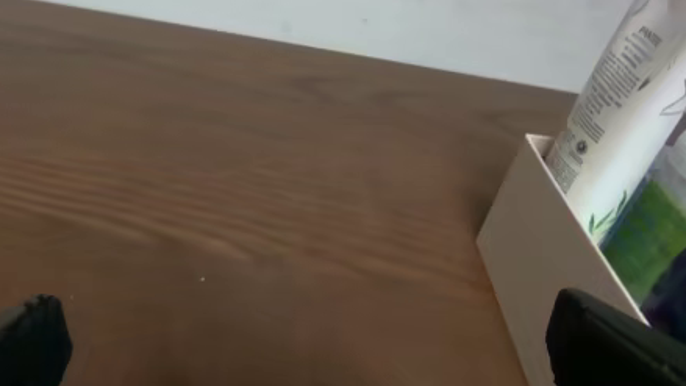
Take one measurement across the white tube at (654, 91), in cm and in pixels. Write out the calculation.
Actual span ≈ 4.9 cm
Edges: (600, 58), (684, 110)
Apparent span = √((684 − 600)² + (110 − 58)²) = 99 px
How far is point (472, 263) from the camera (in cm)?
34.3
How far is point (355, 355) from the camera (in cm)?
27.1
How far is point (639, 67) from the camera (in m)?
0.242
